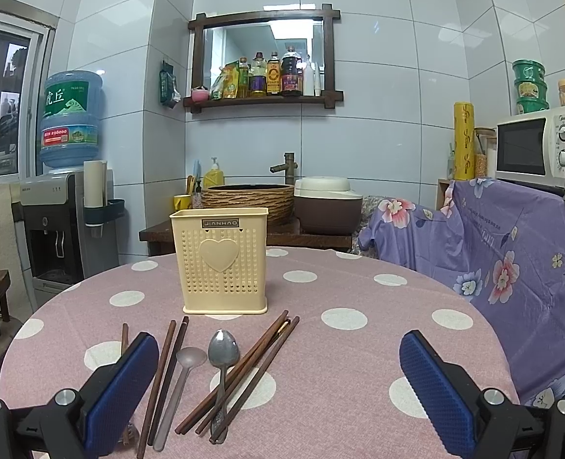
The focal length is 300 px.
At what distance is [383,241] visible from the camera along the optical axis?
94.0cm

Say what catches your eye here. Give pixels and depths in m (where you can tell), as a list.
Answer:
- metal spoon (223, 357): 0.313 m
- grey spoon (185, 366): 0.307 m
- microwave (542, 147)
- cream perforated utensil holder (225, 265): 0.430 m
- round pink polka-dot table (376, 420): 0.224 m

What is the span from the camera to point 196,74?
4.461ft

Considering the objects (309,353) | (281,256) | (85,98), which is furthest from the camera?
(85,98)

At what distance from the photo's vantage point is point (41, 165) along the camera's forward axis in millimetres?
993

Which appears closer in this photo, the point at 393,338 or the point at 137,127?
the point at 393,338

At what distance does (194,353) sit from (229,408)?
10.2 centimetres

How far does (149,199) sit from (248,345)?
3.220ft

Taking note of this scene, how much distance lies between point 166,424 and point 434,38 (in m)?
1.80

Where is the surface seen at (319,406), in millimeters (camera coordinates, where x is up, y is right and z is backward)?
(-169, 36, -250)

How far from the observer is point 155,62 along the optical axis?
41.91 inches

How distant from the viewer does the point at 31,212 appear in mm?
866

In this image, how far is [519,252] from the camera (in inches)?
24.87

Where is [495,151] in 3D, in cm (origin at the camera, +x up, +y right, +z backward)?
(33.2, 86.5, -96.9)

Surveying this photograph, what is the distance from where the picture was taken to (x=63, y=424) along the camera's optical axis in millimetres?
46

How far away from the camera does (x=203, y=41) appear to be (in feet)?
4.33

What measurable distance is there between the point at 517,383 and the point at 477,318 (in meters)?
0.33

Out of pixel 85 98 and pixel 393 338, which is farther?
pixel 85 98
